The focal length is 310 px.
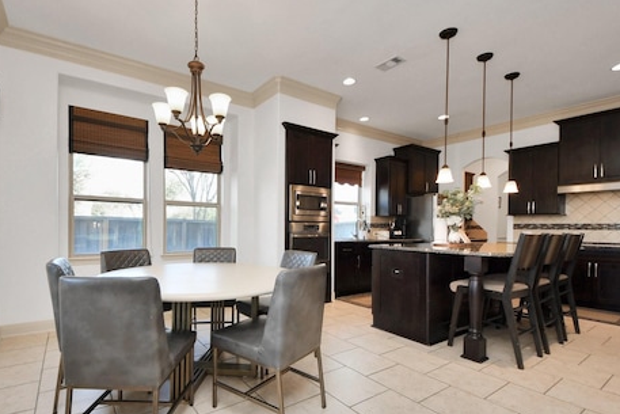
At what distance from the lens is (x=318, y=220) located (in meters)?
4.46

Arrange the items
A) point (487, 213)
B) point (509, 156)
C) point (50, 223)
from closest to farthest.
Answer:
point (50, 223) < point (509, 156) < point (487, 213)

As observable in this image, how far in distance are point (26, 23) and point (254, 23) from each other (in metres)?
2.14

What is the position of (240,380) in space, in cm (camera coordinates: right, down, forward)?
(-52, 127, 214)

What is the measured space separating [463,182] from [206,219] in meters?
5.34

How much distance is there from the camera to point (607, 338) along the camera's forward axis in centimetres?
335

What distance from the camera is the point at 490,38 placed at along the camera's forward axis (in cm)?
344

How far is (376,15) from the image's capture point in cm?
302

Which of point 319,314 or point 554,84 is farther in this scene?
point 554,84

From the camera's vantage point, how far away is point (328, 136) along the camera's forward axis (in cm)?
464

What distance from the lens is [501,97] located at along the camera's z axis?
16.2 feet

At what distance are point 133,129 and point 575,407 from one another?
15.3ft

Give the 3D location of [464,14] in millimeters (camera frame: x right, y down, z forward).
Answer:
(1306, -1659, 3050)

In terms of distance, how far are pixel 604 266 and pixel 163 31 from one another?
594 centimetres

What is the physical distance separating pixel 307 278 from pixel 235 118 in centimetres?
344

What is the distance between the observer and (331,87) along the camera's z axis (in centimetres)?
445

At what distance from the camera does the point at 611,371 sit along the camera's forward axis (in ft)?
8.48

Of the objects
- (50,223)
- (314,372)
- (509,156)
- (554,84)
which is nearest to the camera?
(314,372)

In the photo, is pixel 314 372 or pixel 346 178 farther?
pixel 346 178

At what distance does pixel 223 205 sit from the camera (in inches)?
177

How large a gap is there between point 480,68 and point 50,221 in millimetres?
5074

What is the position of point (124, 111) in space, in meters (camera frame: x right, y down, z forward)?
(-2.30, -1.15, 3.66)

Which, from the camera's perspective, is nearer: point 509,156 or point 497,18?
point 497,18
